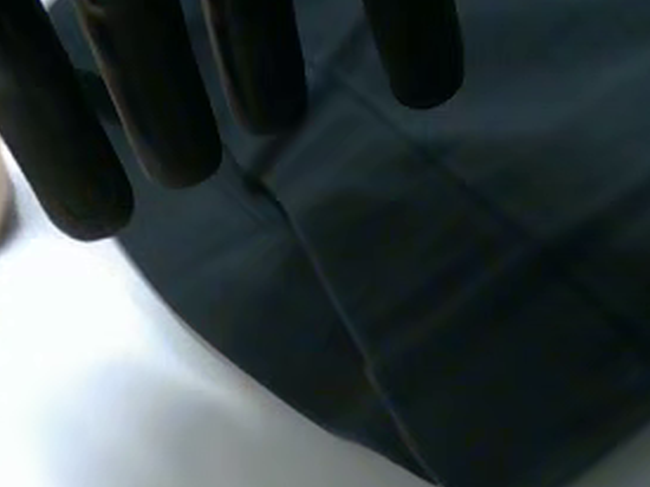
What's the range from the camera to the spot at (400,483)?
Somewhere near 0.168 m.
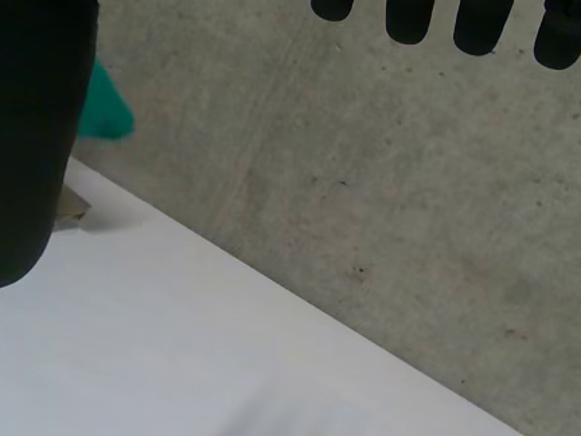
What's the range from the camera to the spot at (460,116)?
Somewhere near 0.637 m.
